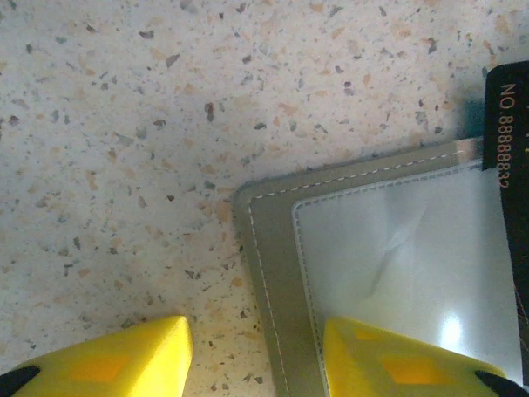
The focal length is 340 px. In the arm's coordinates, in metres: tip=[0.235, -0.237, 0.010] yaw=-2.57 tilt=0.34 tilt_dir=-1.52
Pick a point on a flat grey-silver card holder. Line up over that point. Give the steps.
Flat grey-silver card holder: pixel (272, 262)
Where the gripper would land: (253, 330)
Gap right in the image ≈ 0.005 m
Gap up in the image ≈ 0.021 m
Image right, in the arm's axes = (cos(yaw), sin(yaw)) = (cos(-2.57), sin(-2.57)) = (-0.841, -0.541)
Image up, in the arm's axes = (-sin(yaw), cos(yaw)) = (0.541, -0.841)
Move = gap right × image right + gap up × image up = 0.005 × (-0.841, -0.541) + 0.021 × (0.541, -0.841) = (0.007, -0.020) m
New position = tip + move = (0.235, -0.237) + (0.007, -0.020) = (0.242, -0.257) m
Length of the move = √(0.007² + (-0.020)²) = 0.021 m
Already lined up (within 0.02 m)? 0.021 ≥ 0.02, so no
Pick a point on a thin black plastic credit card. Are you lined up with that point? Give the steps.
Thin black plastic credit card: pixel (512, 174)
Where the gripper would land: (253, 330)
Gap right in the image ≈ 0.067 m
Gap up in the image ≈ 0.044 m
Image right, in the arm's axes = (cos(yaw), sin(yaw)) = (cos(-2.57), sin(-2.57)) = (-0.841, -0.541)
Image up, in the arm's axes = (-sin(yaw), cos(yaw)) = (0.541, -0.841)
Move = gap right × image right + gap up × image up = 0.067 × (-0.841, -0.541) + 0.044 × (0.541, -0.841) = (-0.033, -0.073) m
New position = tip + move = (0.235, -0.237) + (-0.033, -0.073) = (0.202, -0.310) m
Length of the move = √((-0.033)² + (-0.073)²) = 0.080 m
Lined up (within 0.02 m)? 0.080 ≥ 0.02, so no
